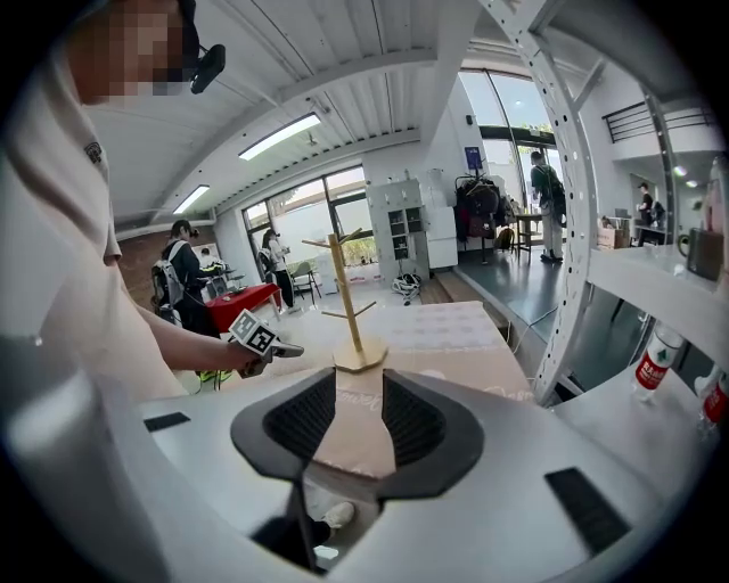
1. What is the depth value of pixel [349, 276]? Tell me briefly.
Roughly 3.638 meters from the viewpoint.
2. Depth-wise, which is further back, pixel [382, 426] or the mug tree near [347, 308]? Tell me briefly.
The mug tree near [347, 308], by depth.
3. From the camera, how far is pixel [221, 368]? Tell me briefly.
0.293 meters.
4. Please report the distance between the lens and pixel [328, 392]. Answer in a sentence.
The depth is 0.093 meters.
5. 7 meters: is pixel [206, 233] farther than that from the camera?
no
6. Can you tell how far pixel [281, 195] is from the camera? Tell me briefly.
Roughly 3.745 meters from the viewpoint.
